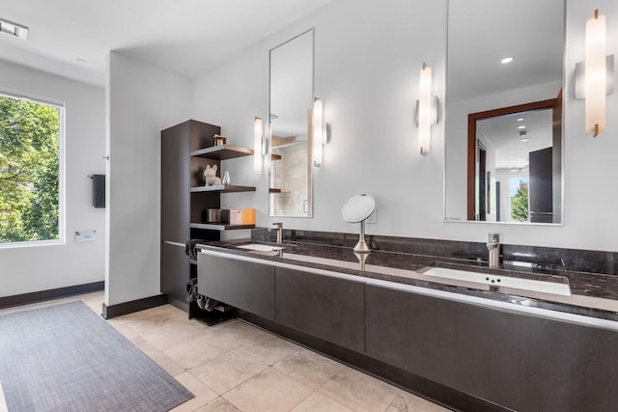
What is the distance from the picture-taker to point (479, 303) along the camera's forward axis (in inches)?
47.0

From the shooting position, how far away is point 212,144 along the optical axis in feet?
11.3

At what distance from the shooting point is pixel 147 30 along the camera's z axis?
2859mm

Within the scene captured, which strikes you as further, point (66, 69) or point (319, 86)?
point (66, 69)

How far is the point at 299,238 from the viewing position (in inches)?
106

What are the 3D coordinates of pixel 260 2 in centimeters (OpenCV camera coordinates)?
(-42, -176, 250)

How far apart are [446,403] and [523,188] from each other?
1.37 meters

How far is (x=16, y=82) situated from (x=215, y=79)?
242 centimetres

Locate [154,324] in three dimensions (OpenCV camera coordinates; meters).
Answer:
(-1.60, 1.23, 2.99)

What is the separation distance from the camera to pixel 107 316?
10.3ft

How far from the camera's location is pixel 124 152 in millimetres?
3324

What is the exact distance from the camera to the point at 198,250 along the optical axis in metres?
2.74

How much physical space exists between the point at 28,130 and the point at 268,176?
132 inches

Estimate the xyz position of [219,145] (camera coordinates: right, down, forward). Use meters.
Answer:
(-0.92, -0.63, 2.98)

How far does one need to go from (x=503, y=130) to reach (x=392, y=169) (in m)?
0.71

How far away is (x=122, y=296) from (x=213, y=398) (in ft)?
6.96

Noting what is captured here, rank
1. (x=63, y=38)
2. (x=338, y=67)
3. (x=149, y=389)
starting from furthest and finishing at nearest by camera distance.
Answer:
(x=63, y=38)
(x=338, y=67)
(x=149, y=389)

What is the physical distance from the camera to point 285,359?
2.29 meters

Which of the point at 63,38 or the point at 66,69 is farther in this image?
the point at 66,69

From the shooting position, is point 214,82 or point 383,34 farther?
point 214,82

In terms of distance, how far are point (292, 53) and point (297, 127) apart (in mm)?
742

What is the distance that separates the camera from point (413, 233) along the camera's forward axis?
2039 millimetres

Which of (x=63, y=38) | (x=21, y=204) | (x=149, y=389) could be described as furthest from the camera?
(x=21, y=204)
